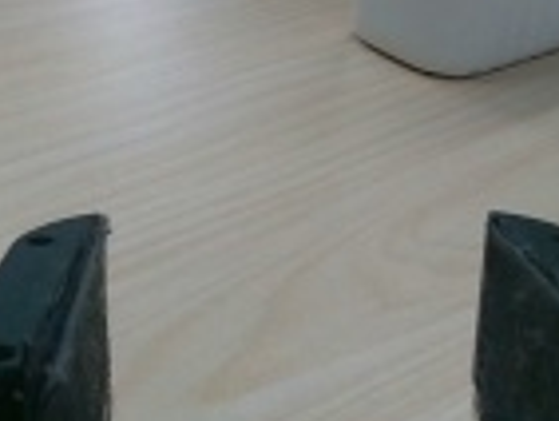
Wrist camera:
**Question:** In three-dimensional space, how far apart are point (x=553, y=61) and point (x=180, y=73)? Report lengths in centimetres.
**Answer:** 15.6 centimetres

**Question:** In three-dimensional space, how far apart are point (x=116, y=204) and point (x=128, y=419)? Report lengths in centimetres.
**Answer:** 8.8 centimetres

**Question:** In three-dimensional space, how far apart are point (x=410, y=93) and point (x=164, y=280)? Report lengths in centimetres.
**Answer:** 14.6 centimetres

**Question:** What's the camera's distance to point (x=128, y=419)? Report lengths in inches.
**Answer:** 7.5 inches

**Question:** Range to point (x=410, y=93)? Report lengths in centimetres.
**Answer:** 33.6 centimetres

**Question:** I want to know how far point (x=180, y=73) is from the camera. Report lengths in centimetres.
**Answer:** 34.3 centimetres

